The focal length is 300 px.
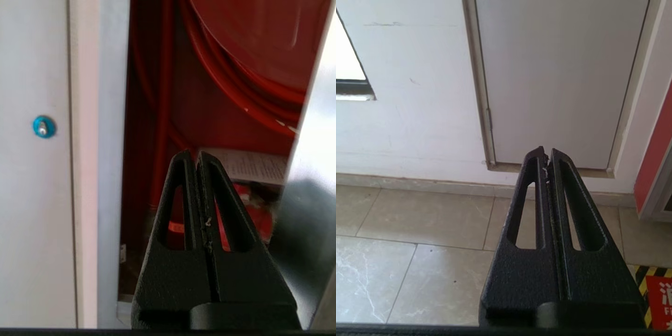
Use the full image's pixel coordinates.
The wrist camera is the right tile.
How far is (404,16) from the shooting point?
954 mm

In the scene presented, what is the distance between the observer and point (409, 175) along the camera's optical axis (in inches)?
59.76

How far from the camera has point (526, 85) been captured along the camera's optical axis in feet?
3.59

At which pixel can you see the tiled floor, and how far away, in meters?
(361,251), 1.369 meters

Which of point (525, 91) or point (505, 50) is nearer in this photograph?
point (505, 50)

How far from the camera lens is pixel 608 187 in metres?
1.37

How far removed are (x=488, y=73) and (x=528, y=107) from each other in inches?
7.77

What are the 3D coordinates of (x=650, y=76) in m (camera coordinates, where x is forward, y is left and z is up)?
(0.957, -0.477, 0.297)

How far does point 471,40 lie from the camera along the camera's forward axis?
3.258 ft

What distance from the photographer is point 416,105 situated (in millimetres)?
1197

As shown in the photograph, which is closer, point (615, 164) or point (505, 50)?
point (505, 50)

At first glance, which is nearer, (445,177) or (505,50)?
(505,50)

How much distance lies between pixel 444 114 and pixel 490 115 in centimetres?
18.1

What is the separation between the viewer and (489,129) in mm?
1272

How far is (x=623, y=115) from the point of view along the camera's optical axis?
111.0 cm

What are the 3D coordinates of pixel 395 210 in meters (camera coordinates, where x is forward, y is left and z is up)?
(1.506, 0.526, -0.206)

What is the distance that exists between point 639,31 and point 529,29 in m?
0.34

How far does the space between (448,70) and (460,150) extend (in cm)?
37.8
